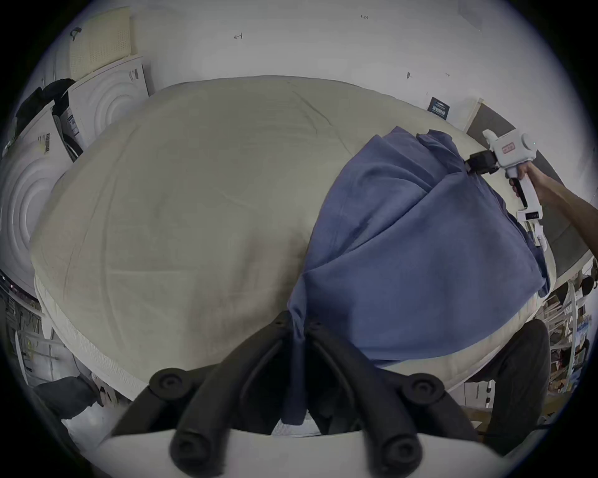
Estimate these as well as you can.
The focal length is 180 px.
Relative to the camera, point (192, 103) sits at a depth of 33 cm.
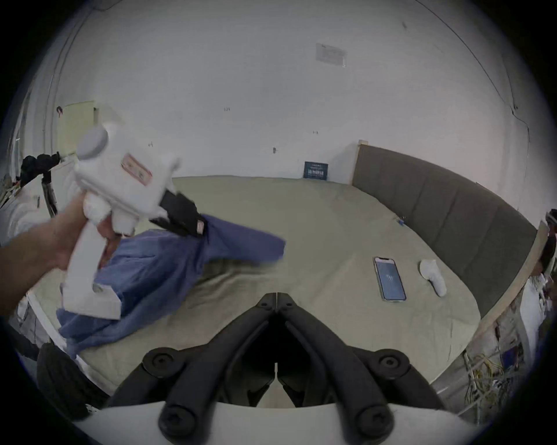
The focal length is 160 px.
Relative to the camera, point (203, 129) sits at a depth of 94 cm.
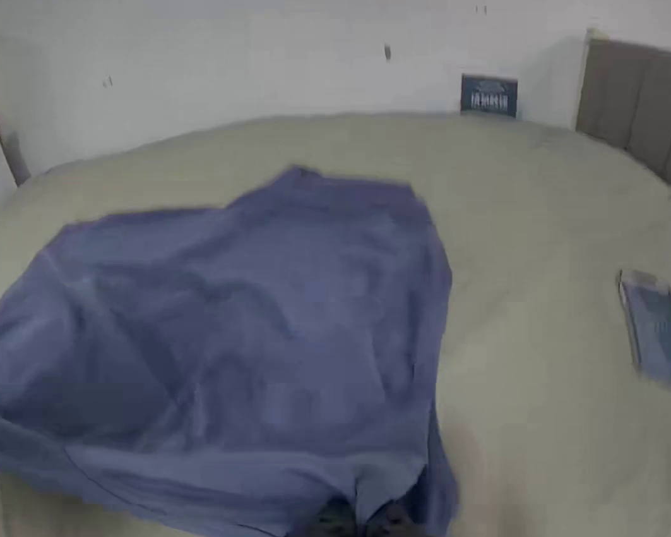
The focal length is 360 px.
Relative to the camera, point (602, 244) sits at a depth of 36 cm.
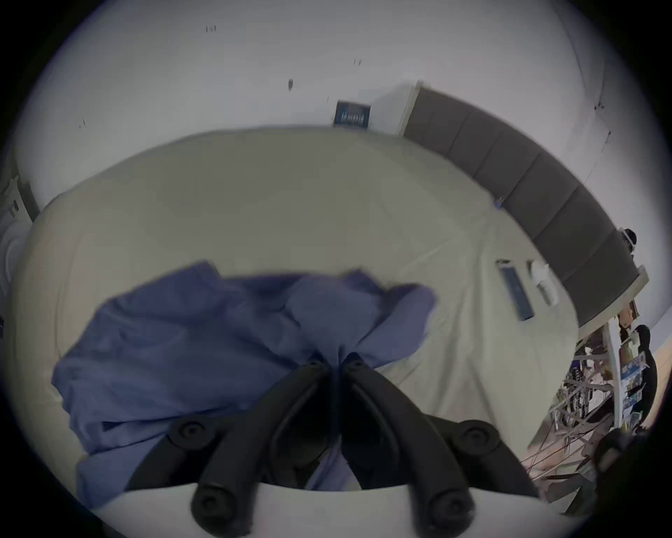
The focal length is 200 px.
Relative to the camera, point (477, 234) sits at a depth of 37 cm.
